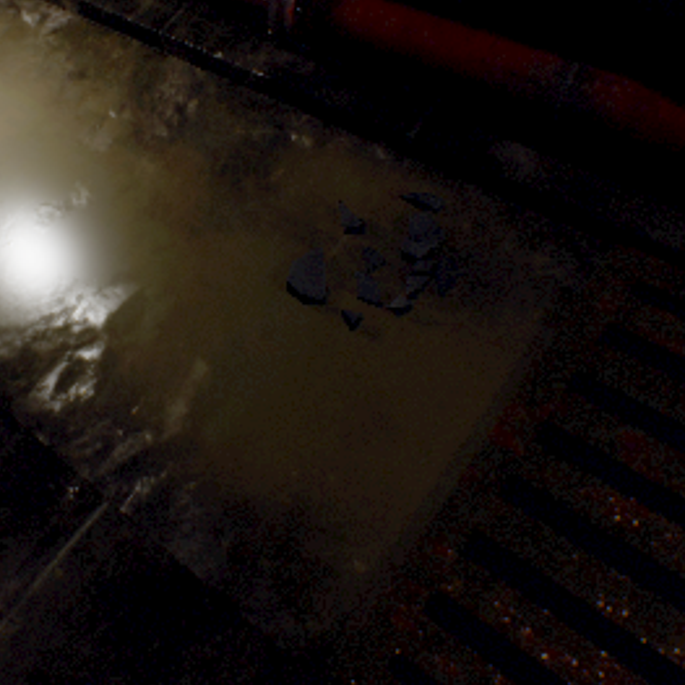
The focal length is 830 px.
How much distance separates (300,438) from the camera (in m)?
2.70

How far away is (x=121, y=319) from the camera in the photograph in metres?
2.93

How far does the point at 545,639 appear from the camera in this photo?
2410 millimetres

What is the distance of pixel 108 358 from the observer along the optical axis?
286 cm

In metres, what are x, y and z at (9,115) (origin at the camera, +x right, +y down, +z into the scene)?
(-1.50, -1.02, 3.45)

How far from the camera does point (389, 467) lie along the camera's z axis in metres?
2.66

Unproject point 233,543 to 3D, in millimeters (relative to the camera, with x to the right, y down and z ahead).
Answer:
(-346, 578, 2563)

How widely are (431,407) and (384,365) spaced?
0.64ft

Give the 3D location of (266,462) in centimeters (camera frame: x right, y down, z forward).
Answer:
(-26, 36, 267)

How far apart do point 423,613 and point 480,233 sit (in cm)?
127

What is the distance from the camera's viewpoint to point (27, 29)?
3723 mm

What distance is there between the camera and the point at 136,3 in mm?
3556

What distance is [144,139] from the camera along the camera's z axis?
3.33m

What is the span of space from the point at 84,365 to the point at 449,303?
1256 millimetres

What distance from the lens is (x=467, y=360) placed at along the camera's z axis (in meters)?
2.81

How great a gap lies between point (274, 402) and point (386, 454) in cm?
38
